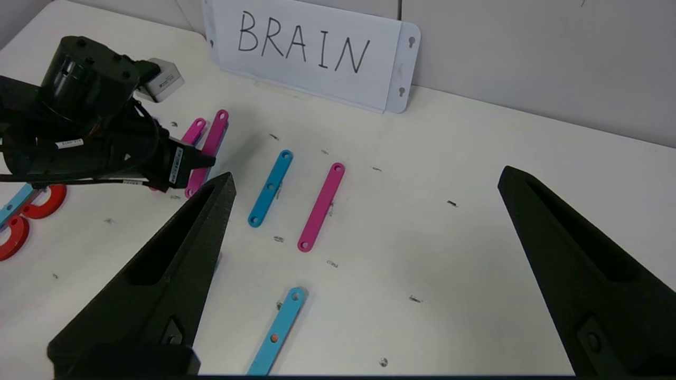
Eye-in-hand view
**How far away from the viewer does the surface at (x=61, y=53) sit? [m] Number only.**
0.276

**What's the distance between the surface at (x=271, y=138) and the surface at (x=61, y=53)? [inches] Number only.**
10.5

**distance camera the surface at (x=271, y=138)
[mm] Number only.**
508

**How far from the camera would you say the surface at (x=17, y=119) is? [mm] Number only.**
276

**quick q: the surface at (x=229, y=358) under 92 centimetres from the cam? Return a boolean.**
true

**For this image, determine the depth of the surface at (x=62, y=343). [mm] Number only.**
70

